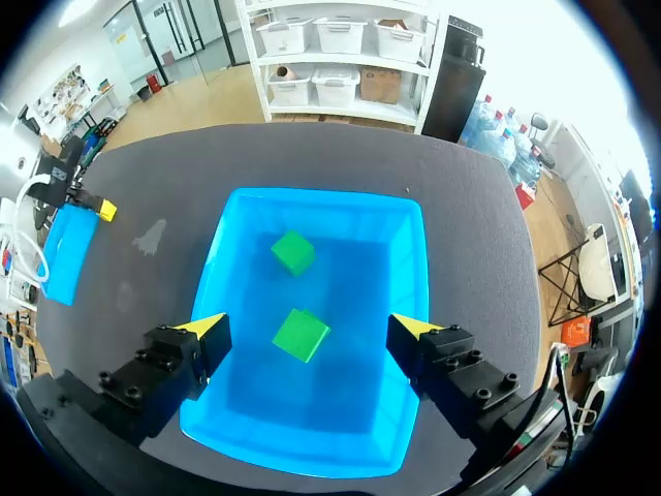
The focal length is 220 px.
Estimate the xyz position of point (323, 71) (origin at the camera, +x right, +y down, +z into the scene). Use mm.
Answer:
(40, -1120, 1123)

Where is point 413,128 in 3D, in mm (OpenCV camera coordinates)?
(698, -822, 1330)

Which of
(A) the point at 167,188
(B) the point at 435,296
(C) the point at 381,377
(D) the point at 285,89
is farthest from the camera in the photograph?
(D) the point at 285,89

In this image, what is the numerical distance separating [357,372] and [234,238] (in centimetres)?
17.0

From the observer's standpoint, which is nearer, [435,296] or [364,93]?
[435,296]

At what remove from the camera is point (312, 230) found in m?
0.224

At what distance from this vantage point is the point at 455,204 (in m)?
0.249

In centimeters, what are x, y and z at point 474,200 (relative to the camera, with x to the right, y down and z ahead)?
(22.4, -5.8, 25.0)

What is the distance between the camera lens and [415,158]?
0.287 m

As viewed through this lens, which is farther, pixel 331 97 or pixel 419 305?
pixel 331 97

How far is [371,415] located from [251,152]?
377 millimetres

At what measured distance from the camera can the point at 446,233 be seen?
0.232 m

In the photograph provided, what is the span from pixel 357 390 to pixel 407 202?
0.174 metres

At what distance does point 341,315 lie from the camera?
0.198 m

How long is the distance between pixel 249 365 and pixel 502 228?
360 mm

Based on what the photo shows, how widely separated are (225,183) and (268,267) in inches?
6.01

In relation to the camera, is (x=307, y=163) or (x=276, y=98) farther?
(x=276, y=98)

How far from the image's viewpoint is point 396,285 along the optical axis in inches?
7.47

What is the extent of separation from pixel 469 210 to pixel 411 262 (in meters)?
0.170

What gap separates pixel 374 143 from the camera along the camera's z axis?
1.001ft

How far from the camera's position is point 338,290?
0.208 meters

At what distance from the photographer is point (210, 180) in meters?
0.296

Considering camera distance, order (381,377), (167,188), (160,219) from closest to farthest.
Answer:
(381,377), (160,219), (167,188)
